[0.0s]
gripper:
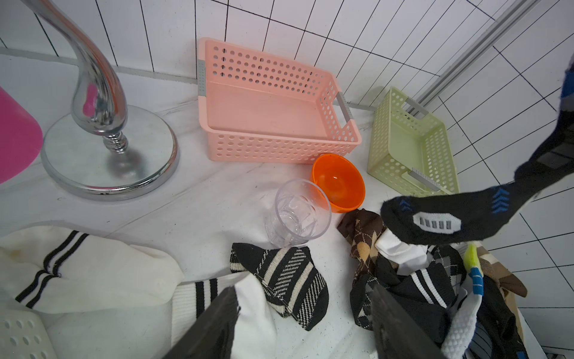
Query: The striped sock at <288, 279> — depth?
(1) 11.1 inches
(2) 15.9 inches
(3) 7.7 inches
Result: 1
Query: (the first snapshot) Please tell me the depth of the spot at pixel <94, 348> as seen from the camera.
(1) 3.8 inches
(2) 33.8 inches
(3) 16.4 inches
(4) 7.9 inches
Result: 4
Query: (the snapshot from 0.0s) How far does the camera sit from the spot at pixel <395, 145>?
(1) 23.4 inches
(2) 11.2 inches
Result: 1
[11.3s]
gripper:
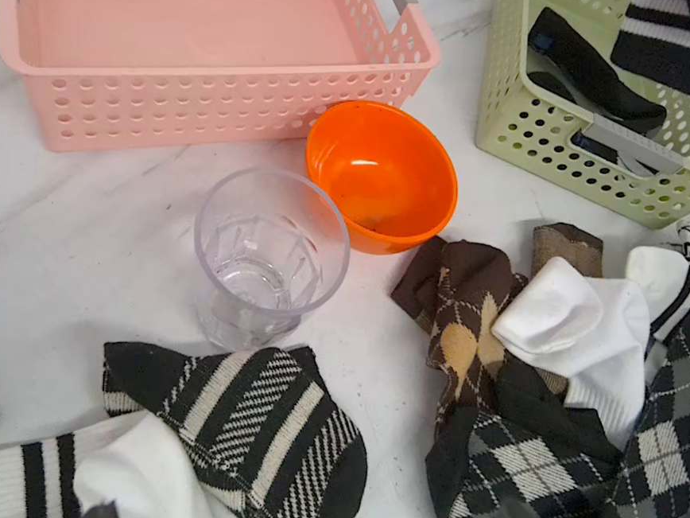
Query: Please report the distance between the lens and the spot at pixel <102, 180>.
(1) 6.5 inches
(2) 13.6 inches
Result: 2
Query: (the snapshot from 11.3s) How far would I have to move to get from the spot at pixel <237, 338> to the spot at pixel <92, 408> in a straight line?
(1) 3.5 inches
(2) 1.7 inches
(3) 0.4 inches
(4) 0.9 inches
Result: 1
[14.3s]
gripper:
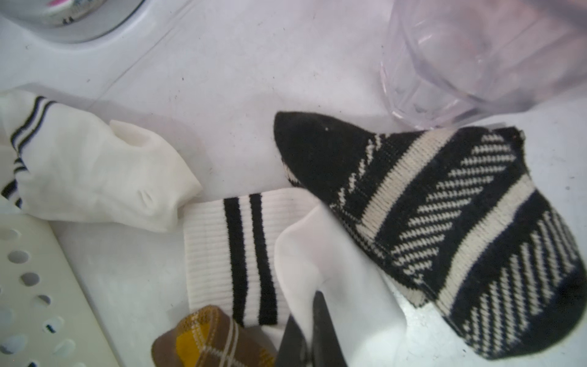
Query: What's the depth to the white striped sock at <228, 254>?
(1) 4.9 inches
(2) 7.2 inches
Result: 1
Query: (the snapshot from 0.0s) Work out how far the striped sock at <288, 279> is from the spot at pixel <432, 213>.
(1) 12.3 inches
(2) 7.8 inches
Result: 2
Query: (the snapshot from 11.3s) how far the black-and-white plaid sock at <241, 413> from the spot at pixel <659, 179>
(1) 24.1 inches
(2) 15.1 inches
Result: 2
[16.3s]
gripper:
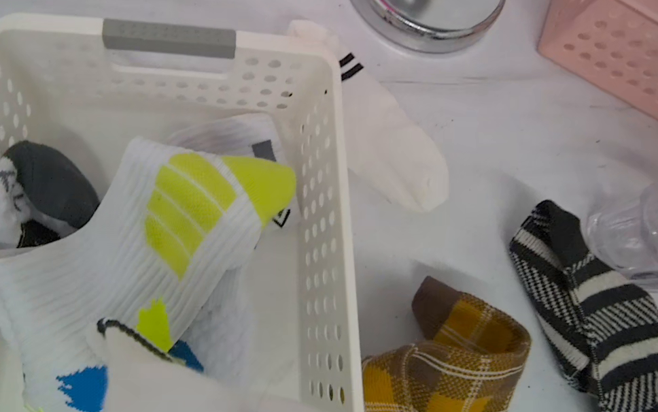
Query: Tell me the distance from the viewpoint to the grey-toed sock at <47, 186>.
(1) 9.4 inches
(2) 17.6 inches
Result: 1
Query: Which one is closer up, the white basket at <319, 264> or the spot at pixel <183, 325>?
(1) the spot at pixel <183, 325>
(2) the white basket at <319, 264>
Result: 1
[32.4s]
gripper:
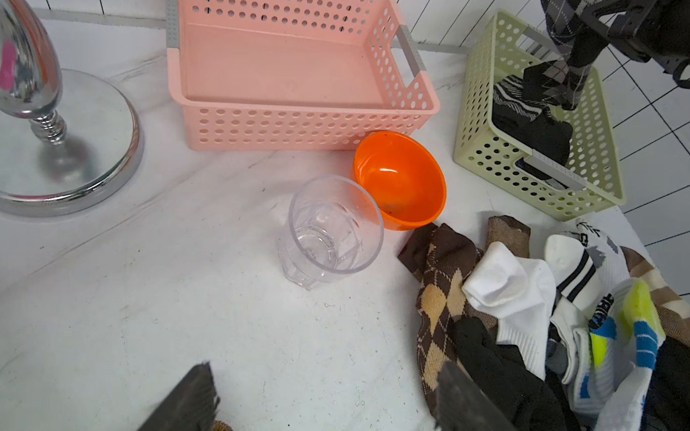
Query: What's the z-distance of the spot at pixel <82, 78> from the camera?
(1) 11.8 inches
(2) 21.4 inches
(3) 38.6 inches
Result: 1
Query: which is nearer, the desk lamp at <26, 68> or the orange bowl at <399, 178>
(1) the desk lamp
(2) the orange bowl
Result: 1
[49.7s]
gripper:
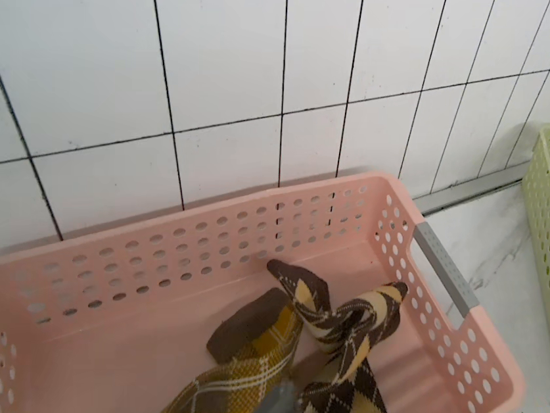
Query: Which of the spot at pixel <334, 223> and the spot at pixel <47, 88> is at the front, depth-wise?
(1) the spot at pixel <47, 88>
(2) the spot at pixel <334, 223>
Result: 1
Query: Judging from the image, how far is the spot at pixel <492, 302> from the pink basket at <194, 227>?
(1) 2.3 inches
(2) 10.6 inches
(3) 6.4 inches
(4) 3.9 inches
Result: 2
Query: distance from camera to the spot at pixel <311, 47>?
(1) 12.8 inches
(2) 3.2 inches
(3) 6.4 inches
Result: 1
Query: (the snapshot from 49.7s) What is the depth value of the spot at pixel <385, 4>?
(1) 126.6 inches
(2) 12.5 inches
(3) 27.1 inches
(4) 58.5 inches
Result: 2
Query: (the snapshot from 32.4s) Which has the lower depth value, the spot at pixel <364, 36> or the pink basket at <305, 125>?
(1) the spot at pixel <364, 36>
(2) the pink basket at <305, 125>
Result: 2
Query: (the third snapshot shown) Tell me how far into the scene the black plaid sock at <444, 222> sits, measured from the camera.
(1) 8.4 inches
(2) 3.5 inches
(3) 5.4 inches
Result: 2
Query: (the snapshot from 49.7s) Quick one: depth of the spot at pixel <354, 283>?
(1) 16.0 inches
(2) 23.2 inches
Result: 1
